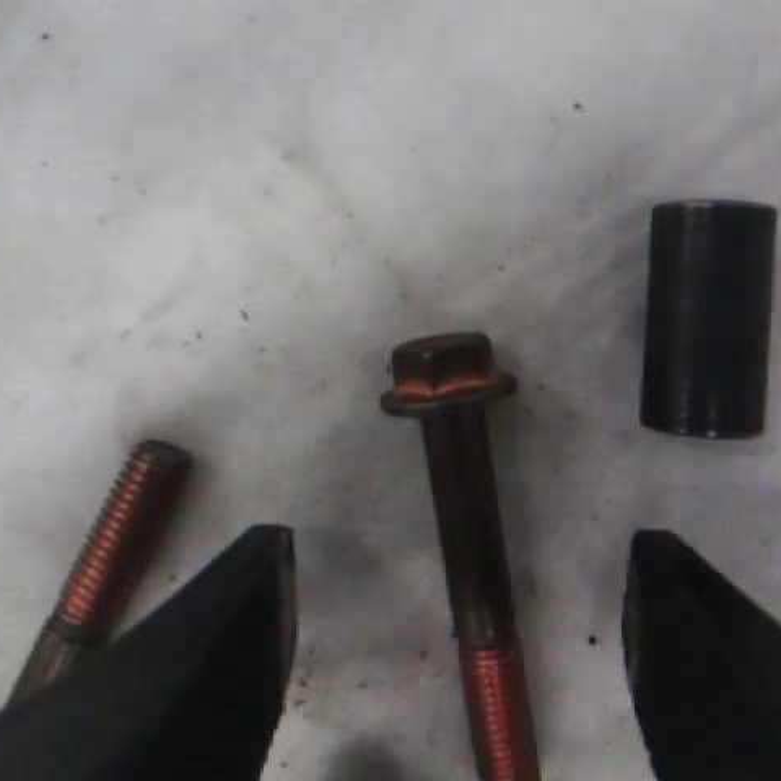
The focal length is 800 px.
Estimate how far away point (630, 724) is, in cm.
13.2
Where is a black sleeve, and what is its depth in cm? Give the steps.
Pixel: (706, 318)
Edge pixels: (700, 436), (715, 201)
Size in the image = sqrt((715 - 700)**2 + (436 - 201)**2) = 235 px
True size ~ 3.4 cm
Distance = focal length * true size / size in the image = 800 * 3.4 / 235 = 11.6 cm
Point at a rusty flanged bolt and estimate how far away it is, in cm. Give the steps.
Pixel: (466, 521)
Edge pixels: (445, 336), (468, 725)
Size in the image = sqrt((468 - 445)**2 + (725 - 336)**2) = 390 px
True size ~ 6.2 cm
Distance = focal length * true size / size in the image = 800 * 6.2 / 390 = 12.7 cm
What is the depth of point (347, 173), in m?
0.125
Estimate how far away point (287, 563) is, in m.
0.120
